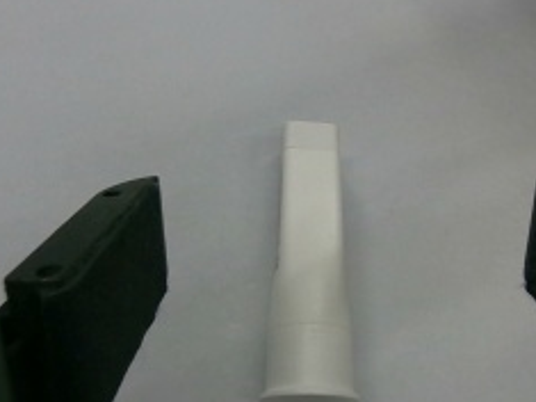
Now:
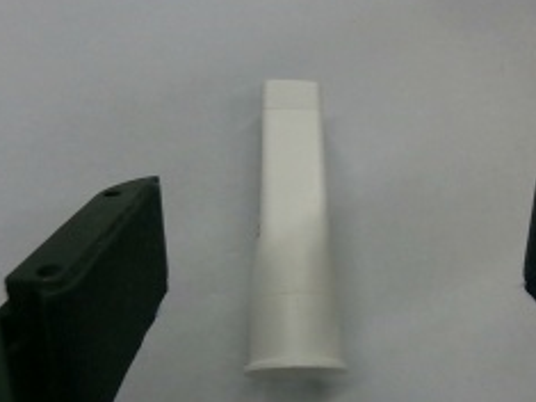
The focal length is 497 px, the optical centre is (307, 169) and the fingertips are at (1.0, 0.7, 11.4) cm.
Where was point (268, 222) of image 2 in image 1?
[286, 255]
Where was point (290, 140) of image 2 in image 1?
[309, 178]
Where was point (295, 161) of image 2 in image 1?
[313, 197]
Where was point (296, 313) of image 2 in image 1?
[312, 343]
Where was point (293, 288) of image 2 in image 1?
[309, 319]
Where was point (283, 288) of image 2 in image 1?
[300, 319]
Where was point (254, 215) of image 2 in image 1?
[272, 249]
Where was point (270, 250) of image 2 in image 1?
[288, 281]
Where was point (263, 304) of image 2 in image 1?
[280, 334]
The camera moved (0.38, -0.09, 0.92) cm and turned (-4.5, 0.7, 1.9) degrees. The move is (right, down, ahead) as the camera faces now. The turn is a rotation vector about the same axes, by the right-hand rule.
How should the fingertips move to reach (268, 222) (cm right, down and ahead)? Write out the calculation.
In image 1: (286, 255)
Lens distortion: small, but there's too little parallax to triangulate reliably
Depth by eye ≈ 14.0 cm
Right of the camera = (x - centre x) * depth / focal length = (268 - 307) * 14.0 / 497 = -1.1 cm
Down from the camera = (y - centre y) * depth / focal length = (222 - 169) * 14.0 / 497 = 1.5 cm
From the fingertips = (right, down, depth) - fingertips = (-1.1, 1.5, 14.0) - (1.0, 0.7, 11.4) = (-2.1, 0.8, 2.6) cm
If I closed now, would that point be between the fingertips? no
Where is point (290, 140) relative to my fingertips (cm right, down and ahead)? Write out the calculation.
In image 1: (309, 178)
Lens distortion: small
With the camera's turn undone = (309, 178) rotated by (4.5, -0.7, -1.9) degrees = (303, 139)
Disparity in x = 303 - 290 = 13 px
Pixels from centre = 303 - 307 = -4 px
Depth = (focal length * move right - pixels from centre * move ahead) / disparity = (497 * 0.38 - (-4) * 0.92) / 13 = (188.86 - (-3.68)) / 13 = 192.54 / 13 = 14.8 cm
Right of the camera = (x - centre x) * depth / focal length = (290 - 307) * 14.8 / 497 = -0.5 cm
Down from the camera = (y - centre y) * depth / focal length = (140 - 169) * 14.8 / 497 = -0.9 cm
From the fingertips = (right, down, depth) - fingertips = (-0.5, -0.9, 14.8) - (1.0, 0.7, 11.4) = (-1.5, -1.6, 3.4) cm
If I closed now, would that point be between the fingertips? no
